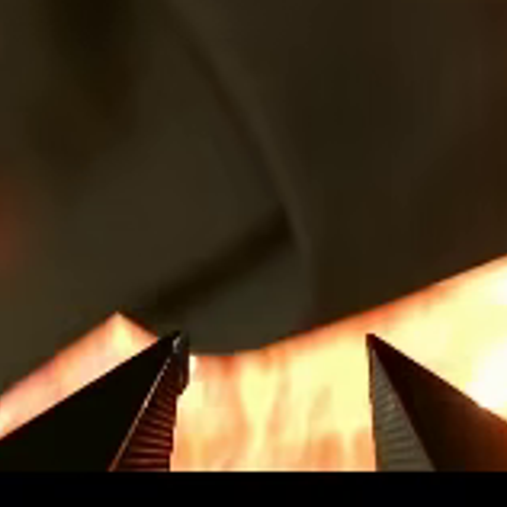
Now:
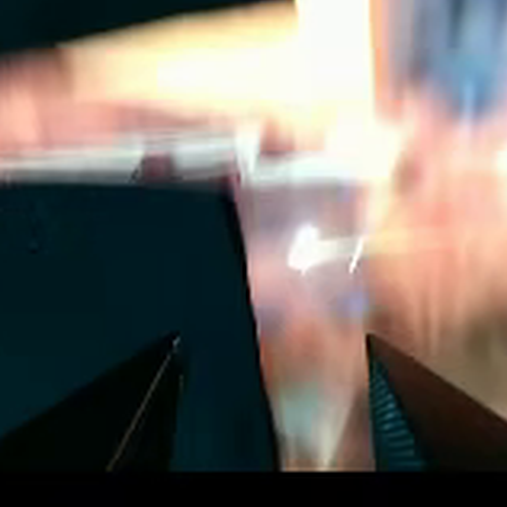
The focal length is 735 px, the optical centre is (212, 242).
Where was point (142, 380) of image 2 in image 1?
on the gripper
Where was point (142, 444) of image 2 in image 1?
on the gripper
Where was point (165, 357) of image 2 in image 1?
on the gripper
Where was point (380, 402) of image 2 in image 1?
on the gripper
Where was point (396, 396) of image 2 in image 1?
on the gripper
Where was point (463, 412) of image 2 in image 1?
on the gripper
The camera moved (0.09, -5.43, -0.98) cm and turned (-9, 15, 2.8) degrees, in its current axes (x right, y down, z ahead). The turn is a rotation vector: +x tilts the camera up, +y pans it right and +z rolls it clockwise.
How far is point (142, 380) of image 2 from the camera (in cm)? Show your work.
Match in image 1: it moves with the camera, so can't triangulate
Estimated depth ≈ 13.6 cm
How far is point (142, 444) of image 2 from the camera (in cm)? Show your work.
Match in image 1: it moves with the camera, so can't triangulate
Estimated depth ≈ 13.2 cm
